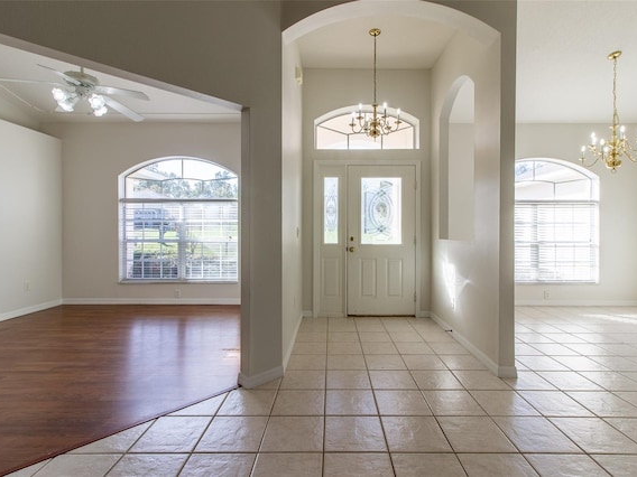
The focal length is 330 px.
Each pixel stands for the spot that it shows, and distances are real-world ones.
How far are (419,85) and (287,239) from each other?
3286 mm

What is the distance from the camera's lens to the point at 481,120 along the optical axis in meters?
3.21

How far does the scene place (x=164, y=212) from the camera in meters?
5.96

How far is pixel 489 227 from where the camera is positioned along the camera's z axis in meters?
3.05

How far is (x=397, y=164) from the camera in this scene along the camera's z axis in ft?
16.0

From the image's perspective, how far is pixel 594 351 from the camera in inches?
135

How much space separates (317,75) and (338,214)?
2064mm

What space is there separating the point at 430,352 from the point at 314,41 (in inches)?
155

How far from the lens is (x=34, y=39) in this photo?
1698 millimetres

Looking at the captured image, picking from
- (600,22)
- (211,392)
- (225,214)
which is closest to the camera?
(211,392)

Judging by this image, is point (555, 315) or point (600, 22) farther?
point (555, 315)

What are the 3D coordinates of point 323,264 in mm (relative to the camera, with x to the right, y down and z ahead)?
(81, 392, 4965)

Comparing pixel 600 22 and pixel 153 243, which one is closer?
pixel 600 22

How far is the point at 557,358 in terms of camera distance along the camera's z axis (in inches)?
127

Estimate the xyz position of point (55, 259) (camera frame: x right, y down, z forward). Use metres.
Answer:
(-4.36, 0.34, 5.63)

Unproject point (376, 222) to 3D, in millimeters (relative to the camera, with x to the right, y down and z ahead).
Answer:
(870, -245, 4953)

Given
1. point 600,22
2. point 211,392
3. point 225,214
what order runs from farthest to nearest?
1. point 225,214
2. point 600,22
3. point 211,392

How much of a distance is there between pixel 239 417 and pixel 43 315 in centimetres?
456

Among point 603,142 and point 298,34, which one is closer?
point 298,34

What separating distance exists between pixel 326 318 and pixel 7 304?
4594 millimetres

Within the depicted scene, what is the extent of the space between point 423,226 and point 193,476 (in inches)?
161

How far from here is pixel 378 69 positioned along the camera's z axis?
4.86 meters

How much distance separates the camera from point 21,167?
5100 mm
